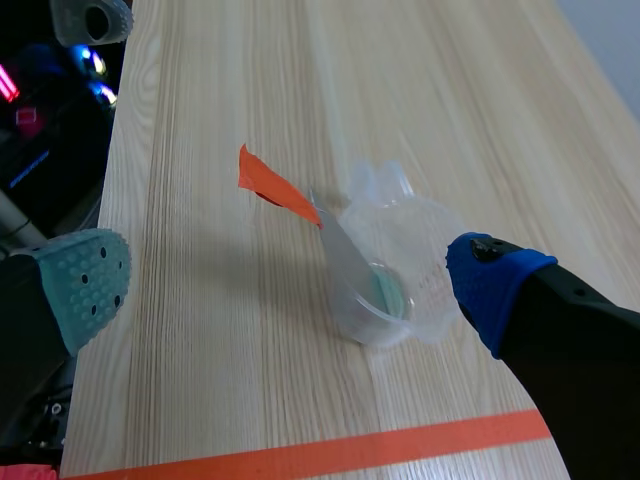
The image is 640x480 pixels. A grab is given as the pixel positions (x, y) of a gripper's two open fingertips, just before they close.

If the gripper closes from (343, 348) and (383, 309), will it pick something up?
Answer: Yes

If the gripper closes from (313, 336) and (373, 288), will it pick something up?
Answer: Yes

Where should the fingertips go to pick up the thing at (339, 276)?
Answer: [[332, 339], [369, 300]]

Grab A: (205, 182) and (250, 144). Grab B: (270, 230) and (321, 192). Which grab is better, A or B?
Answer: B

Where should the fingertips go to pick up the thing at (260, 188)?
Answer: [[251, 213], [295, 175]]

